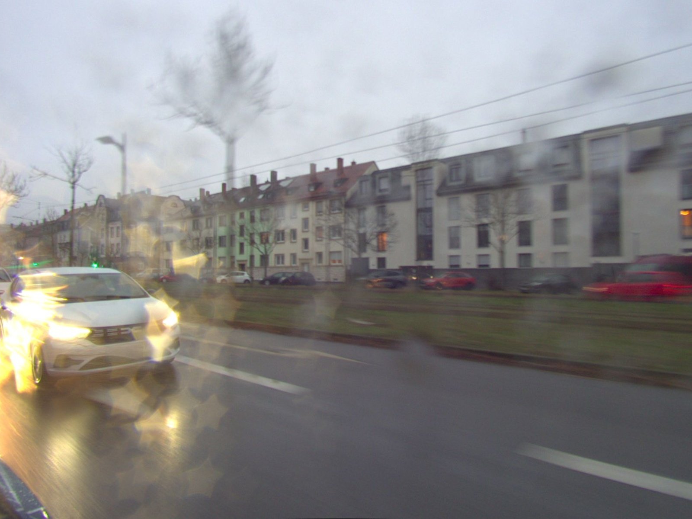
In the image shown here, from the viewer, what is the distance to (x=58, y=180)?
67.6 feet

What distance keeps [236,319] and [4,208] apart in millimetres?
27784

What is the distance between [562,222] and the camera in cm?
3659

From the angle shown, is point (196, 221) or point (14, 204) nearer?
point (14, 204)

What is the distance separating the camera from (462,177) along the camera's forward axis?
42.7 m

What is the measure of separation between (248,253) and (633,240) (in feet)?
153

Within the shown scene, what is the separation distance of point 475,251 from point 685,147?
17.1 m

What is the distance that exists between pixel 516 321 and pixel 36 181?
2153 cm

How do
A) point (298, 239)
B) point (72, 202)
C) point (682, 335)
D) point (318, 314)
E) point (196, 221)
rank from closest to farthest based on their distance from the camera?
1. point (682, 335)
2. point (318, 314)
3. point (72, 202)
4. point (298, 239)
5. point (196, 221)

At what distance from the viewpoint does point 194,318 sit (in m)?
11.6

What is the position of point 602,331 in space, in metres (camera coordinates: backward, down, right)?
(-8.40, 1.35, 4.97)

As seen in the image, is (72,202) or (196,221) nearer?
(72,202)

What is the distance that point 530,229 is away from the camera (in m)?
38.4

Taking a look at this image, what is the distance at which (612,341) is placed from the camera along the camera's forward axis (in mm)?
7067

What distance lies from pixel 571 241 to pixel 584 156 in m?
6.83

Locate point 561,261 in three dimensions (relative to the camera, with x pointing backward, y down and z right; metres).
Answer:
(-36.53, 0.20, 18.18)

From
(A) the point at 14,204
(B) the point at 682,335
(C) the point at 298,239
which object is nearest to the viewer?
(B) the point at 682,335

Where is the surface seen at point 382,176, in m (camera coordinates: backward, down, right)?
(-48.56, -9.13, 4.09)

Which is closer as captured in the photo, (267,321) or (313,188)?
(267,321)

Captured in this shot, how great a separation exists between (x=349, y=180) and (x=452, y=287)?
25.7 meters

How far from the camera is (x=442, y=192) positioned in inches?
1686

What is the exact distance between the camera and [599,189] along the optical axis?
3489 cm

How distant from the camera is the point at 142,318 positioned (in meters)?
6.79
